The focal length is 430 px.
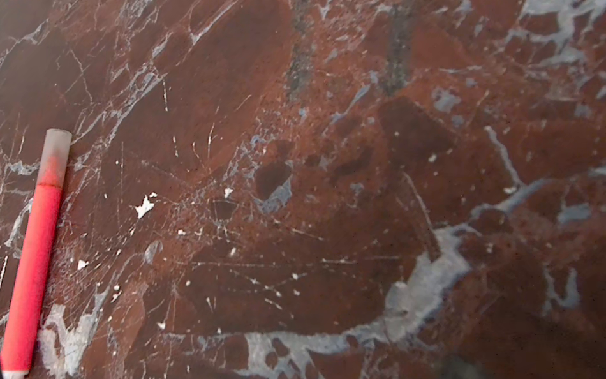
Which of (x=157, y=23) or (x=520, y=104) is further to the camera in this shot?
(x=157, y=23)

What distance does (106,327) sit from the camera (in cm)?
20.3

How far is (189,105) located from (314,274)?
0.344ft

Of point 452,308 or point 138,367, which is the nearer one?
point 452,308

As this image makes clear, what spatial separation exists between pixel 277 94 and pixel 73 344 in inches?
6.09

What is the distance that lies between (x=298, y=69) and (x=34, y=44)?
0.26 metres

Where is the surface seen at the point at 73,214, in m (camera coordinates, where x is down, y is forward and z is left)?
(0.014, 0.236, 0.135)

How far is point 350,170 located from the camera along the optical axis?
0.558 ft

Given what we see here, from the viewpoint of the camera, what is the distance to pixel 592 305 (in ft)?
0.44

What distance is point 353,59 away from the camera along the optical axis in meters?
0.18

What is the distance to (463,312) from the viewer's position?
145mm

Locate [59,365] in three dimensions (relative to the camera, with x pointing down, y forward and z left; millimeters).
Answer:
(84, 211, 124)

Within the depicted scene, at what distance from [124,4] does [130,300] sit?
0.606 ft

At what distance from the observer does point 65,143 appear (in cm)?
24.5

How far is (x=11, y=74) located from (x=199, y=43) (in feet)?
0.71

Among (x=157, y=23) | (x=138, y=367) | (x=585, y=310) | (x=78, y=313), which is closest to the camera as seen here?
(x=585, y=310)

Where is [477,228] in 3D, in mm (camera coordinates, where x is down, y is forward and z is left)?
(10, 148, -51)

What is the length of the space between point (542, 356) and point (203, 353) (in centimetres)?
11.2

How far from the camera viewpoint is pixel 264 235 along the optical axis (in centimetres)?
17.9

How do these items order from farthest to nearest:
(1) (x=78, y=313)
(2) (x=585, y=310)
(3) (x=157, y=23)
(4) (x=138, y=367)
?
(3) (x=157, y=23), (1) (x=78, y=313), (4) (x=138, y=367), (2) (x=585, y=310)

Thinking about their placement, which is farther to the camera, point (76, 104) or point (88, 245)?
point (76, 104)

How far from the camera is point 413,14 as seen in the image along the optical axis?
17.4 centimetres

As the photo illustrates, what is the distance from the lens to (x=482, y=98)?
0.513 ft
